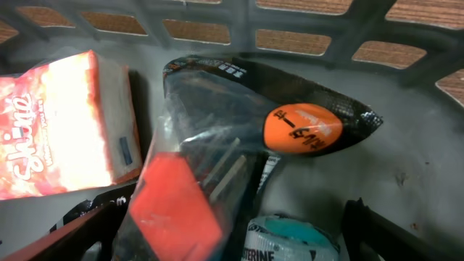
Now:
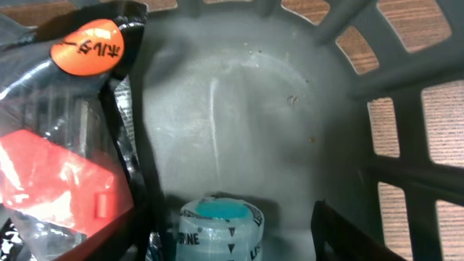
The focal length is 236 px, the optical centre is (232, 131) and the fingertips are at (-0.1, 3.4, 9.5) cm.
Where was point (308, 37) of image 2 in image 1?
[450, 120]
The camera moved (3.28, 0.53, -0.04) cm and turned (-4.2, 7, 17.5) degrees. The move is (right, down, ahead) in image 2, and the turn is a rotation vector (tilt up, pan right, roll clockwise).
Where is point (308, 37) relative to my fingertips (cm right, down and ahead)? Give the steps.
Same point in image 1: (450, 120)
Lens distortion: small
Without the rotation = (450, 120) rotated by (4.2, -7, -17.5) degrees = (390, 49)
Shift in x = 390 - 308 = 82 px
Pixels from centre = 390 - 232 = 158 px
Depth = (focal length · move right - pixels from centre · move ahead) / shift = (236 · 3.28 - 158 · (-0.04)) / 82 = (774.08 - (-6.32)) / 82 = 780.4 / 82 = 9.5 cm
Right of the camera = (x - centre x) · depth / focal length = (308 - 232) · 9.5 / 236 = 3.1 cm
Down from the camera = (y - centre y) · depth / focal length = (37 - 131) · 9.5 / 236 = -3.8 cm
From the fingertips = (right, down, depth) - fingertips = (3.1, -3.8, 9.5) - (-0.1, 3.4, 9.5) = (3.2, -7.2, 0.0) cm
Is that point where the fingertips would close? no
